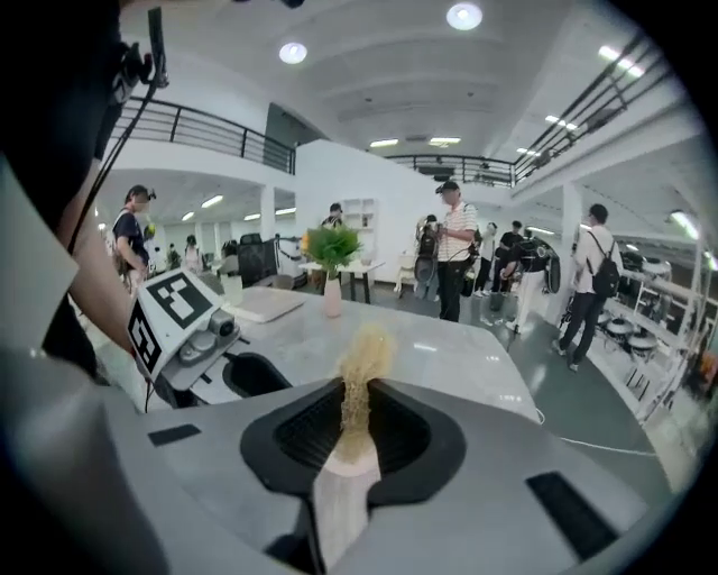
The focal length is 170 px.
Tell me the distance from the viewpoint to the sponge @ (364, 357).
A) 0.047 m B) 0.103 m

B

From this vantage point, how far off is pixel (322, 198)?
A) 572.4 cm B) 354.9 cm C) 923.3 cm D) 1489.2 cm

B

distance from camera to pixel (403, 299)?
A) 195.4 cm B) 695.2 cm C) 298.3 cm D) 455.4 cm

C

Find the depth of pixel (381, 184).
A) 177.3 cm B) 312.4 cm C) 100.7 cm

B

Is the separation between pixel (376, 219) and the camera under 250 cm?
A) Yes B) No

B

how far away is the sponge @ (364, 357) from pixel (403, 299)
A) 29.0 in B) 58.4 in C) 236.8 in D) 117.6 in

D

